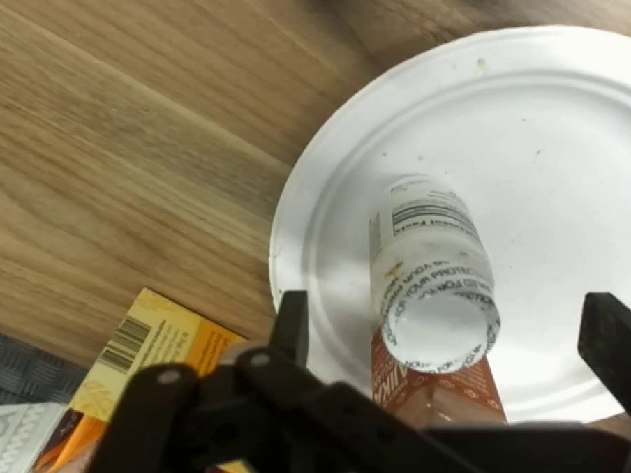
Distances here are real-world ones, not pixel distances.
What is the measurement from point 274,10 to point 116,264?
148mm

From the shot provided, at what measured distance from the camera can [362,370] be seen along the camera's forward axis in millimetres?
275

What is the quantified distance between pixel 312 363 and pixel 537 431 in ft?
0.590

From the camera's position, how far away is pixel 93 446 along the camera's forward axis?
0.245 metres

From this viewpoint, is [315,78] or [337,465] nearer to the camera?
[337,465]

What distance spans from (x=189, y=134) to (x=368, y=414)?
6.86 inches

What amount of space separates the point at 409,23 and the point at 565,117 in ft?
0.251

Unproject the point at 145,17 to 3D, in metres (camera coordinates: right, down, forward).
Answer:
(-0.067, -0.088, 0.210)

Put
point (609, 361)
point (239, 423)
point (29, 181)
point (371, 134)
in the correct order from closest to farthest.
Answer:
point (239, 423) < point (609, 361) < point (371, 134) < point (29, 181)

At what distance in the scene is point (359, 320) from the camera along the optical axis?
27.0 cm

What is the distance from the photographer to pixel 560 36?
0.180 meters

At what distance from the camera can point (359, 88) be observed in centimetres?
21.6

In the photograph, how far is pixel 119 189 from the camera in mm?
247

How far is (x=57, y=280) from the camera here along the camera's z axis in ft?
0.903

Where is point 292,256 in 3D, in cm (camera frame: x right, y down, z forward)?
(-1.1, 0.9, 23.9)

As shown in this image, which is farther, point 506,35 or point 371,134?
point 371,134

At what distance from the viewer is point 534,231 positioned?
24.0 centimetres

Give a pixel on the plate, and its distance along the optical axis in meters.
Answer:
(599, 194), 0.227 meters
